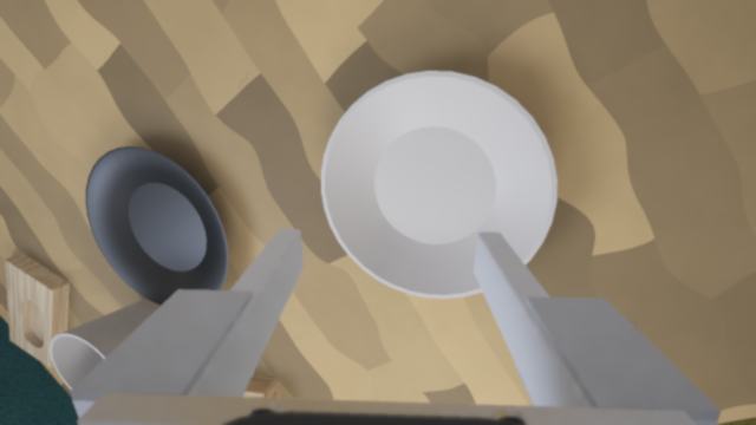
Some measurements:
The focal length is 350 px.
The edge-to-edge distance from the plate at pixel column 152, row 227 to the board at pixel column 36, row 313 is 11.8cm.
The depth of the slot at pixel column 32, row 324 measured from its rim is 1.0cm.
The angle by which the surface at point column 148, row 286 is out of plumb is 68°.
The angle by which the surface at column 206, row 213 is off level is 23°.
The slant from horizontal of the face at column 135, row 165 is 22°.
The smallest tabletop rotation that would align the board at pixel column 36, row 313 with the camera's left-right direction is 65°.
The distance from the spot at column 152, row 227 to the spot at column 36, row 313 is 27.1cm.
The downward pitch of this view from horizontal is 64°.
